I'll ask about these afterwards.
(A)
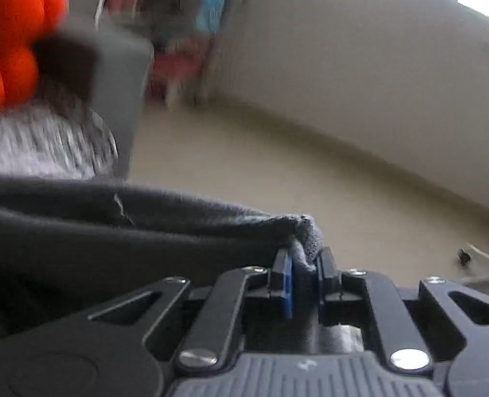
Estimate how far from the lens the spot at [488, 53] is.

1.55 metres

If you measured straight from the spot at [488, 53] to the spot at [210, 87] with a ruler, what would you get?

1.64 metres

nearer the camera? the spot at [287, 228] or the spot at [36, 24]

the spot at [287, 228]

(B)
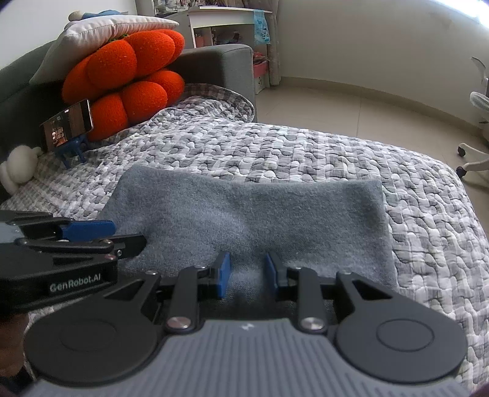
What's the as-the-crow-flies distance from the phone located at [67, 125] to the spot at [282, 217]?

0.52 metres

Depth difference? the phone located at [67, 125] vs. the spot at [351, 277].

0.30 metres

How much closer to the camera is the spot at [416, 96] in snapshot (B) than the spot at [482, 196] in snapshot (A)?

0.44 metres

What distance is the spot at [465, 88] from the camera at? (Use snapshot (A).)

1.68 metres

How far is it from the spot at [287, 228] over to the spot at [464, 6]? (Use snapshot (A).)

2.08 metres

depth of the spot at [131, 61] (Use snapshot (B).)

0.41 metres

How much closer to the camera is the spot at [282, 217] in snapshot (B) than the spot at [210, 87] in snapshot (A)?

1.89 metres

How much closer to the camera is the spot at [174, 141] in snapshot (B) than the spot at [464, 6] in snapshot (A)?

1.14 metres

